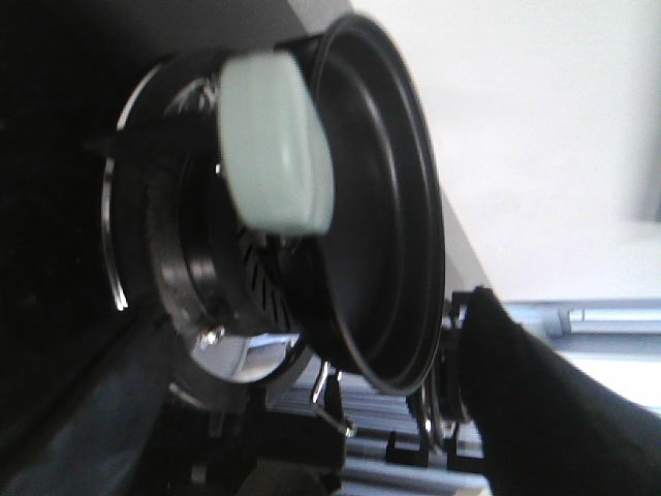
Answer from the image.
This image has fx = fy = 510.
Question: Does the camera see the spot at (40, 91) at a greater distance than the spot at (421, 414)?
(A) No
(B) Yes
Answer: (A)

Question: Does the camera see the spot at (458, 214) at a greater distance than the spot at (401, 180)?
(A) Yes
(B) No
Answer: (A)

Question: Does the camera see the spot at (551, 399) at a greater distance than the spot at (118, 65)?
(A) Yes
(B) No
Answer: (B)

